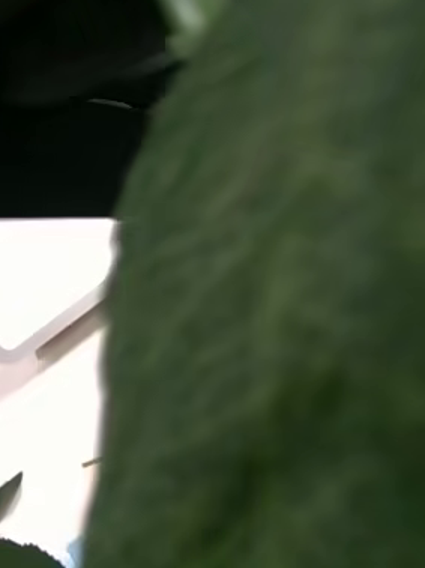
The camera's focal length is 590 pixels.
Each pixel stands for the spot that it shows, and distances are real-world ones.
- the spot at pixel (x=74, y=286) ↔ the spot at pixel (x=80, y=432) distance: 22.7 centimeters.
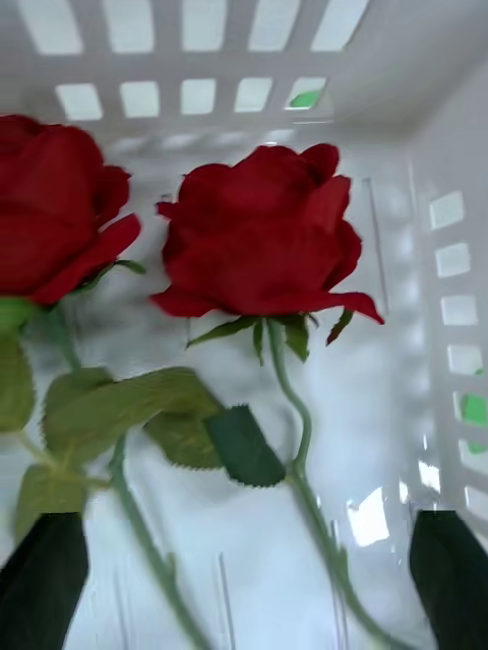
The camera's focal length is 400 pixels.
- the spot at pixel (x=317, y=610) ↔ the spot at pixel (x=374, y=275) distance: 17.8 centimeters.
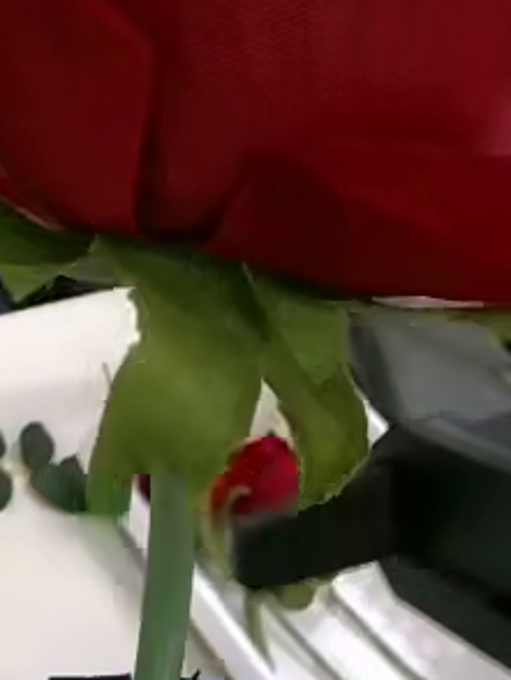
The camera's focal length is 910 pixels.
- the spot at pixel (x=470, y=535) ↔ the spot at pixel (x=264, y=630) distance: 45.0 centimeters.
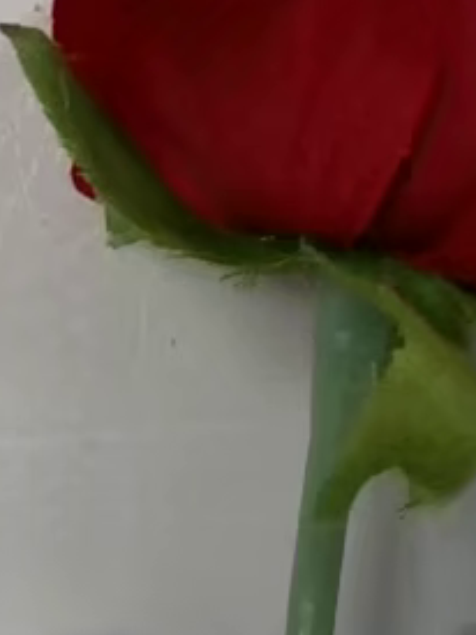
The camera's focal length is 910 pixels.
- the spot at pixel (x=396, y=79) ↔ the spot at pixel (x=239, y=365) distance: 6.2 centimeters.
